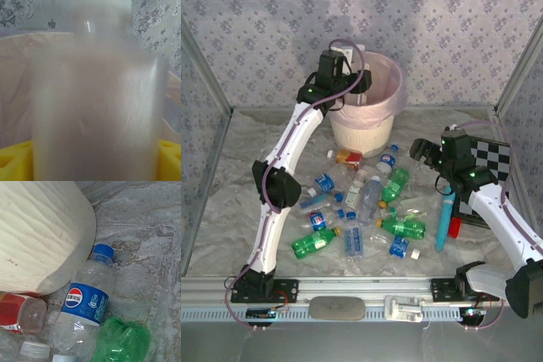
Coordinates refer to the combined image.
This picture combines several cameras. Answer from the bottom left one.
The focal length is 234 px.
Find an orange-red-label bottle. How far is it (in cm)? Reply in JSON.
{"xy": [8, 312], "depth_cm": 34.4}
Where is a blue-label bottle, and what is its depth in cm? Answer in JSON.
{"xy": [86, 303], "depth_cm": 29.8}
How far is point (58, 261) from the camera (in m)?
0.33
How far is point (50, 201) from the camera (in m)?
0.28
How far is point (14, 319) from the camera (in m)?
0.34
